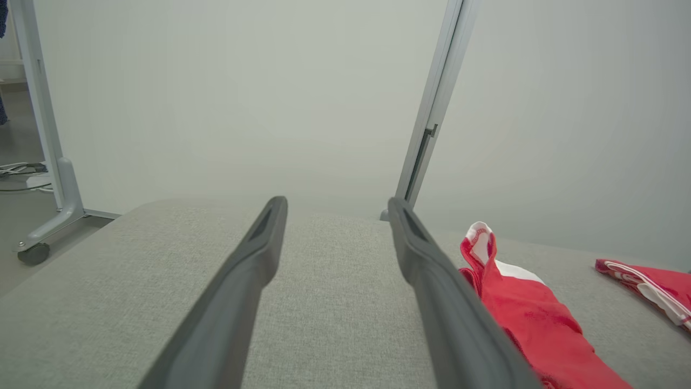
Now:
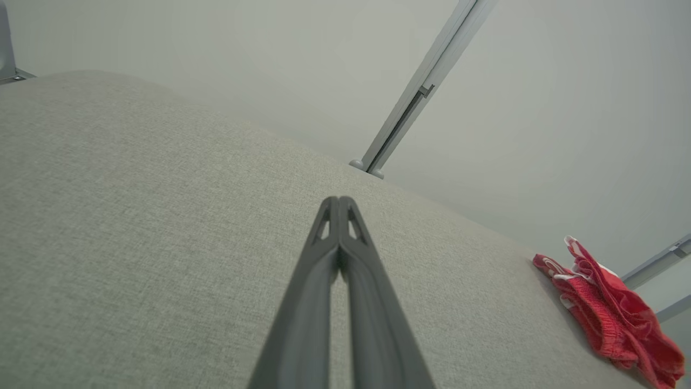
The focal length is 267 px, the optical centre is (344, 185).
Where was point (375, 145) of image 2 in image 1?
[400, 191]
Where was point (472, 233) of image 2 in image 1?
[520, 256]
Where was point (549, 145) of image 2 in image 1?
[571, 142]
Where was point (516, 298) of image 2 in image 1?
[586, 314]
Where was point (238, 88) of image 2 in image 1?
[267, 177]
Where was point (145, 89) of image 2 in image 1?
[197, 207]
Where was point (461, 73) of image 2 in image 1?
[458, 107]
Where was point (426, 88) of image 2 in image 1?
[431, 129]
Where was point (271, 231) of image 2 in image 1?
[329, 308]
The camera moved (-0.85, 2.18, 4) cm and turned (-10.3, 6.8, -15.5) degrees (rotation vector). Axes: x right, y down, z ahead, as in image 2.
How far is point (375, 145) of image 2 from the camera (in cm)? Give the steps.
Same point in image 1: (400, 191)
Lens distortion: small
Corrected for the turn = (400, 191) rotated by (10.3, -6.8, 15.5) degrees = (371, 154)
Parallax in y = 154 - 145 = 9 px, too small to triangulate
Estimated depth: about 76.2 cm
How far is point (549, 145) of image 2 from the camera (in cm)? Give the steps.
Same point in image 1: (571, 142)
Lens distortion: small
Corrected for the turn = (571, 142) rotated by (10.3, -6.8, 15.5) degrees = (535, 153)
Parallax in x = 535 - 549 = -14 px
Pixels from centre = 535 - 344 = 191 px
Depth = (focal length * move right - pixels from centre * move ahead) / parallax = (267 * (-0.85) - 191 * 4) / (-14) = (-226.95 - 764) / (-14) = -990.95 / (-14) = 70.8 cm
